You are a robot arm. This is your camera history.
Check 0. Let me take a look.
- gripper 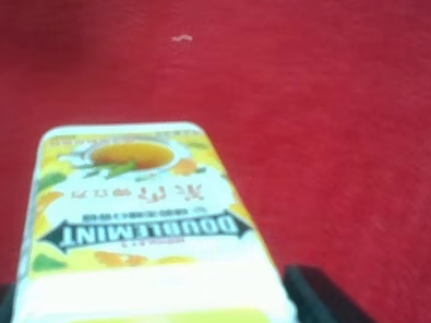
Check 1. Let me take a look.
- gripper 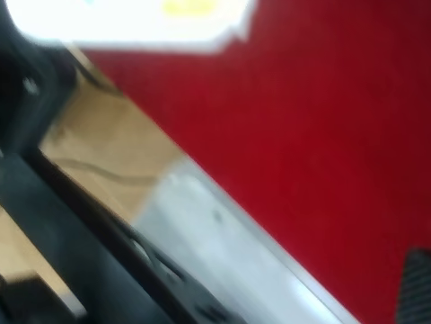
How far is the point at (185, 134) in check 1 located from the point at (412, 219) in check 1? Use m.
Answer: Just about 0.188 metres.
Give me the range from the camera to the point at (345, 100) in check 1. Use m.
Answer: Depth: 0.376 metres.
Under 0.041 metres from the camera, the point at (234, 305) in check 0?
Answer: no
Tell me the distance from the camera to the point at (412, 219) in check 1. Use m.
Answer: Close to 0.359 metres.
